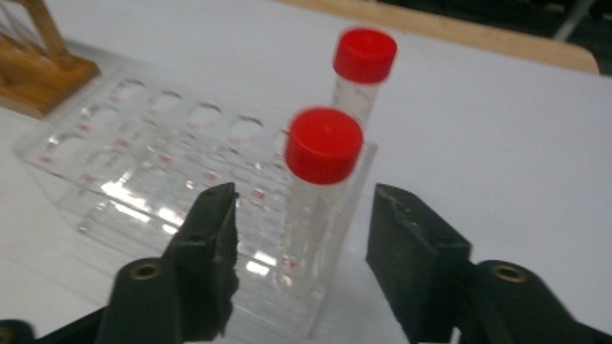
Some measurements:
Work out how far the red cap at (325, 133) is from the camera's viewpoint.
approximately 4 in

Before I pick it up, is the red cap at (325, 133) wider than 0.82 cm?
yes

